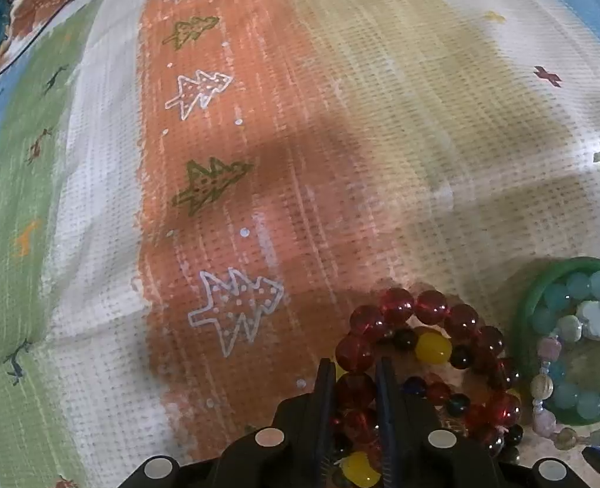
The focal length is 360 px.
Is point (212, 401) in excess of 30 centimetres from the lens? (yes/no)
No
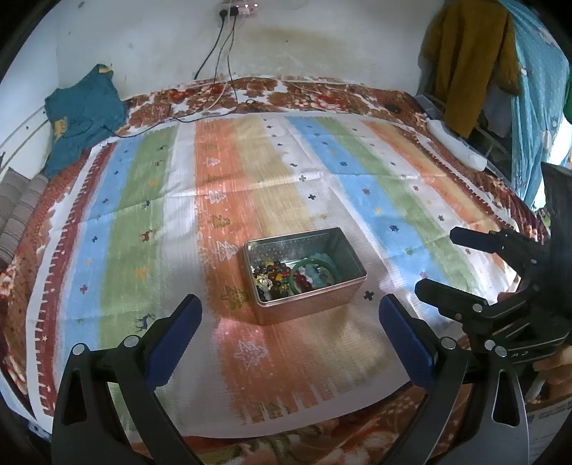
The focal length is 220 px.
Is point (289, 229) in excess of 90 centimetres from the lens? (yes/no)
No
